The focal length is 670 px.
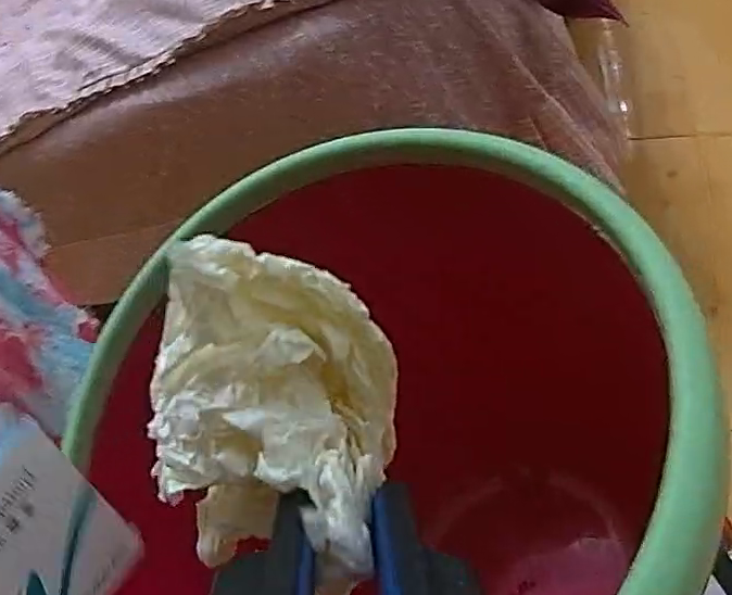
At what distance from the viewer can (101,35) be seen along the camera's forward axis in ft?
2.309

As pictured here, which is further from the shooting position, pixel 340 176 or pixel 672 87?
pixel 672 87

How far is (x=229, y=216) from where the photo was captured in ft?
0.904

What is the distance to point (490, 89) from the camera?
0.580 m

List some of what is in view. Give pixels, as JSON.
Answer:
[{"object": "red bin", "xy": [551, 361]}]

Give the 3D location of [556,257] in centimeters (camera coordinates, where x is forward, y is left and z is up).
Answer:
(23.4, -6.9, 1.5)

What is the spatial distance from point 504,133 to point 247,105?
0.250m

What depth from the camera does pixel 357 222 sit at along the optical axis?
0.275 m

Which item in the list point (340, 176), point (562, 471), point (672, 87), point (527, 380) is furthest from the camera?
point (672, 87)

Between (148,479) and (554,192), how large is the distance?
0.206 meters

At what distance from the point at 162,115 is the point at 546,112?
0.389 meters

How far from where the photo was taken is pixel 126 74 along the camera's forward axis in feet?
2.189

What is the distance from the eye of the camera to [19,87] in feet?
2.544

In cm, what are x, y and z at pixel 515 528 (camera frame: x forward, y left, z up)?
(37.6, -9.1, -13.7)

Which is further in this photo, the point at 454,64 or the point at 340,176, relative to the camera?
the point at 454,64

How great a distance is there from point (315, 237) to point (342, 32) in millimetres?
358

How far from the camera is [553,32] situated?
589 mm

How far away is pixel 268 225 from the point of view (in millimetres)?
279
